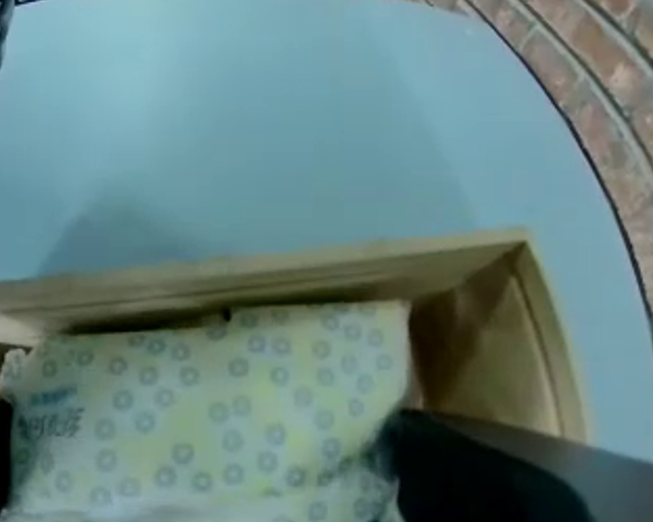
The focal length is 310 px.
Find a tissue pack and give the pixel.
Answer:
(201, 468)

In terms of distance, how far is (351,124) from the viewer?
0.748ft

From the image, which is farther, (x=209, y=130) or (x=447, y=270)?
(x=209, y=130)

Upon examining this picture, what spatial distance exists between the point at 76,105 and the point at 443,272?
0.857 ft

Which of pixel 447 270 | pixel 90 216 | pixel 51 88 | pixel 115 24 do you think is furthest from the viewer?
pixel 115 24

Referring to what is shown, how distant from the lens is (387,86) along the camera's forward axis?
0.862ft

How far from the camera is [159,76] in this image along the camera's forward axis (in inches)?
8.01

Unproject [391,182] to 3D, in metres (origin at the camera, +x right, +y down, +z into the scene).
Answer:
(0.044, -0.051, 0.213)

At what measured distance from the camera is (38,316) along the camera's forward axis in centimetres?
5.3

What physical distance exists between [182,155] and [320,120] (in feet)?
0.337

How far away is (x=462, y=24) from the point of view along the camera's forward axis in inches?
15.35

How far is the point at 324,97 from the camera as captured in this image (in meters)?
0.235

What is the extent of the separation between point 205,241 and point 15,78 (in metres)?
0.261

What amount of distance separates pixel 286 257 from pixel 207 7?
0.345 meters

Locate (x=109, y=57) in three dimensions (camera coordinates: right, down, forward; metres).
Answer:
(-0.175, -0.186, 0.201)

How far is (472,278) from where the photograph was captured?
125mm

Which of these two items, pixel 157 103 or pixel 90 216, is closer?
pixel 90 216

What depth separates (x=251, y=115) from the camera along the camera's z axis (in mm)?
206
